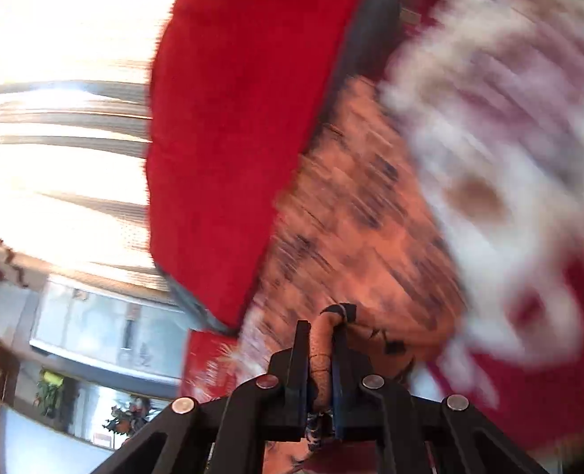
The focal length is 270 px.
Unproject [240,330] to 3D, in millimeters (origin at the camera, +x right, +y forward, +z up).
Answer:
(-209, 1043, -370)

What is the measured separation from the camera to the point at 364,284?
0.238 m

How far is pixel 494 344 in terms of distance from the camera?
11.7cm

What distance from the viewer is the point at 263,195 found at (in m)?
0.632

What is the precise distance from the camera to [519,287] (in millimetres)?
109

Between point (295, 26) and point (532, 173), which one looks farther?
point (295, 26)

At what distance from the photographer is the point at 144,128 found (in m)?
0.886

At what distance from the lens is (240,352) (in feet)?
3.002

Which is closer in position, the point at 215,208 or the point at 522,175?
the point at 522,175

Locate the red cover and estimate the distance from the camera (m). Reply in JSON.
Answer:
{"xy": [240, 119], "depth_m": 0.557}

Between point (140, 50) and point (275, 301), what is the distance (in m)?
0.933

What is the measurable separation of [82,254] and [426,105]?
1.693 metres

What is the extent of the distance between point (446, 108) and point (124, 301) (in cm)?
183.7

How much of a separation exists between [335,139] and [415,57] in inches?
6.77

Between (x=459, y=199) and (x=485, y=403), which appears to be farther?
(x=459, y=199)

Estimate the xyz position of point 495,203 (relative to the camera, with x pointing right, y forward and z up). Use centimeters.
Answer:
(12.4, 13.6, 2.3)

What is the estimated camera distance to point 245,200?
0.673m

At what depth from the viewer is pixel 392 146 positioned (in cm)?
24.5
